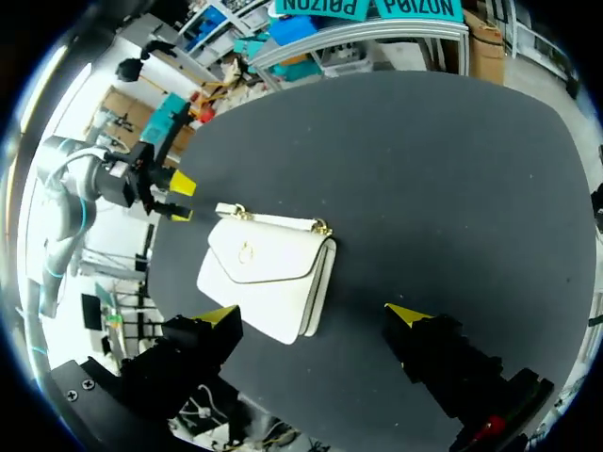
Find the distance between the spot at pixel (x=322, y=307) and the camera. About 0.25 m.
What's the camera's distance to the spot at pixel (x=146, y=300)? About 2.09 m.
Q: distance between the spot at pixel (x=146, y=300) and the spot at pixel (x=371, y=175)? About 3.32 m.
